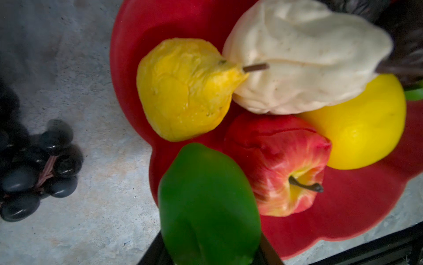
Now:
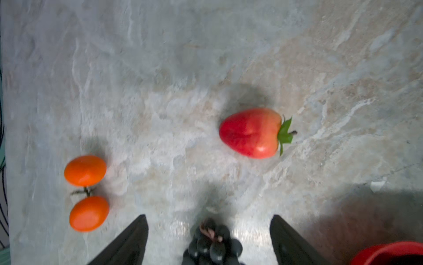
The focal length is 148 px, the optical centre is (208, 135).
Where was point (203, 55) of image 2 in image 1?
out of view
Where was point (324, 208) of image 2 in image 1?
out of view
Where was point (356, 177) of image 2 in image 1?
out of view
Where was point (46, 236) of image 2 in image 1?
out of view
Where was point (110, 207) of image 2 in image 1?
out of view
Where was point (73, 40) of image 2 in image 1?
out of view
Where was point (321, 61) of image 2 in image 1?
out of view
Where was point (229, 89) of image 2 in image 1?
out of view
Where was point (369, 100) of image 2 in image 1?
out of view
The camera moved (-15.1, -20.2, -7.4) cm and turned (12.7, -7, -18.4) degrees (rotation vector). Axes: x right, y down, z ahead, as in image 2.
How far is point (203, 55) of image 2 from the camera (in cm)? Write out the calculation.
In image 1: out of view, so can't triangulate
Depth ≈ 21.3 cm
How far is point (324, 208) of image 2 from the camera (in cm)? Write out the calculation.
In image 1: out of view, so can't triangulate
Depth ≈ 21.2 cm
